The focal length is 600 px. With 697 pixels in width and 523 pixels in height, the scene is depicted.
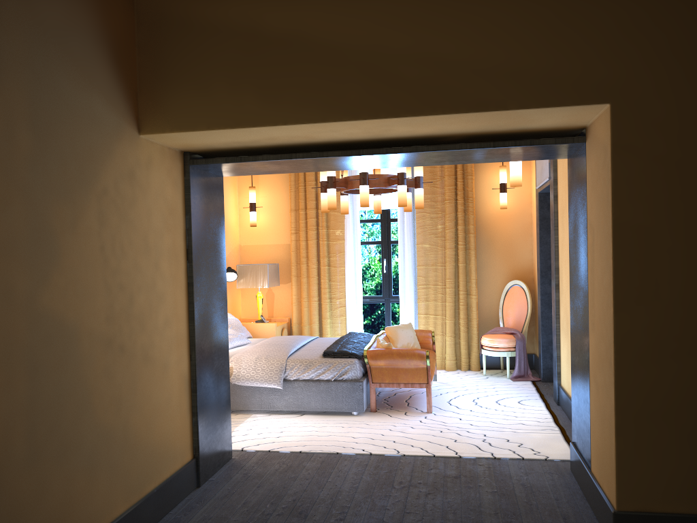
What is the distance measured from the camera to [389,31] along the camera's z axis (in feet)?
10.2

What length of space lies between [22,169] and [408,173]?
4370mm

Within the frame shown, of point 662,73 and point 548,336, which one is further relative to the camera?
point 548,336

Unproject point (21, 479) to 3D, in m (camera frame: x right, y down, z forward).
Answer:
(-1.31, 0.82, 2.41)

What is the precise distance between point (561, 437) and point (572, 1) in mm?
3273

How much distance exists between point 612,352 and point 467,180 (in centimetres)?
488

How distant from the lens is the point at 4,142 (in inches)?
92.8

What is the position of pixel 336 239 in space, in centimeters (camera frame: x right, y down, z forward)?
(-16, -46, 793)

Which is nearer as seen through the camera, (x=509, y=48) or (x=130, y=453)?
(x=509, y=48)

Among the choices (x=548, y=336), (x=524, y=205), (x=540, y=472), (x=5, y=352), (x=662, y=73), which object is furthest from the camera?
(x=524, y=205)

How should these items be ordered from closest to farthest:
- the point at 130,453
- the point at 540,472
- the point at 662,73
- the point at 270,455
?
the point at 662,73, the point at 130,453, the point at 540,472, the point at 270,455

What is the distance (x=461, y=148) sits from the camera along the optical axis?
11.8 ft

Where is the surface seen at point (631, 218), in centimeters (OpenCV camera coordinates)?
(138, -27, 294)

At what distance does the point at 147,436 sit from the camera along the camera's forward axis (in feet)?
11.1

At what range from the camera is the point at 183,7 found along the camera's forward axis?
331cm

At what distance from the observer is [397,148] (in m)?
3.68

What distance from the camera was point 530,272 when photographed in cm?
767

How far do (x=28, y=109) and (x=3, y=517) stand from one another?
5.31 ft

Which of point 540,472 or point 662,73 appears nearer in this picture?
point 662,73

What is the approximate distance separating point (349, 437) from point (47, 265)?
119 inches

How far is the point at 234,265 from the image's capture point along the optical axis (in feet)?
26.7

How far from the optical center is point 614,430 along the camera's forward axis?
299 centimetres

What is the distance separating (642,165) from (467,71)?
0.97 metres
